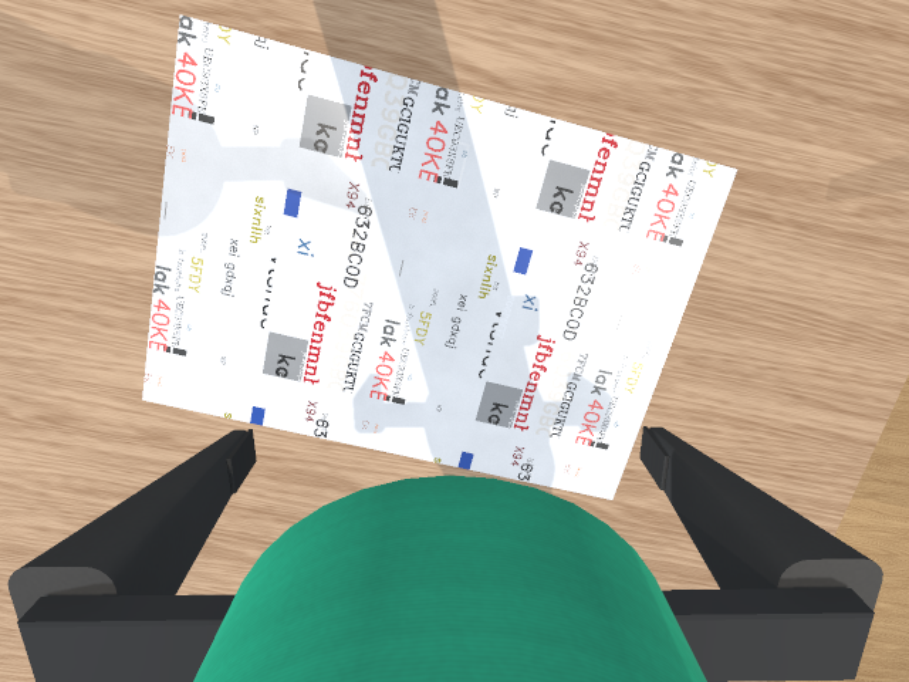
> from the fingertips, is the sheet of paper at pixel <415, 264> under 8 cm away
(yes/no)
no
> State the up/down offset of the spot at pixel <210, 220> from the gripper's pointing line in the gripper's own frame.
up by 4.0 cm
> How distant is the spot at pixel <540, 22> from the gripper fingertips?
23.1 cm
